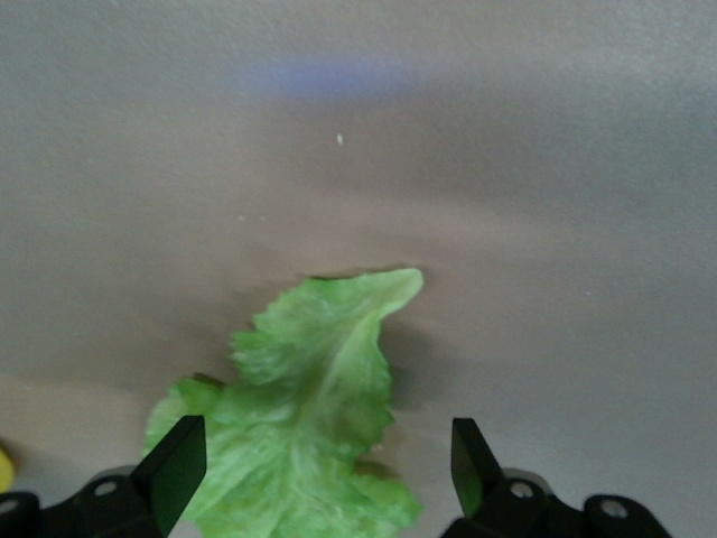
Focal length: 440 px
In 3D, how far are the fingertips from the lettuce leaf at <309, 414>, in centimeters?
1.1 centimeters
